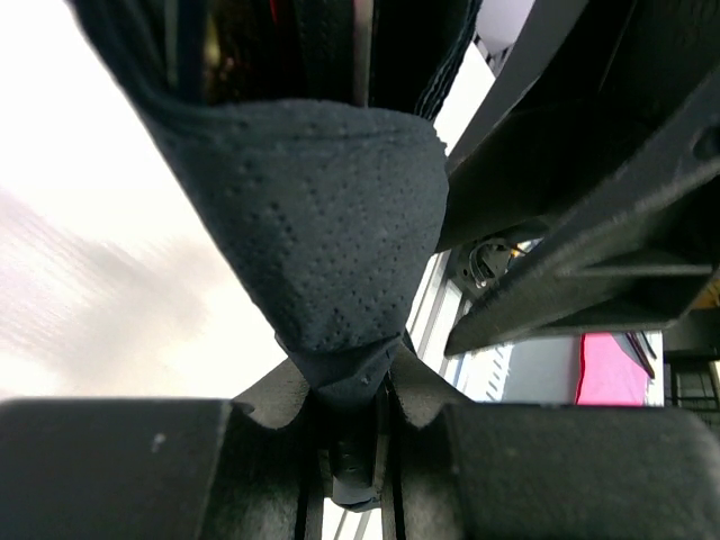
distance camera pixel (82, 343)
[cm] 19.0 cm.
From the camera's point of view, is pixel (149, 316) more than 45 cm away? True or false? False.
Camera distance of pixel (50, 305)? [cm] 18.4 cm.
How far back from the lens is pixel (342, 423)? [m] 0.088 m.
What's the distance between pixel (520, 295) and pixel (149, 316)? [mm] 173 mm.
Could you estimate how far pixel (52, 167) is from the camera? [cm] 19.5 cm.
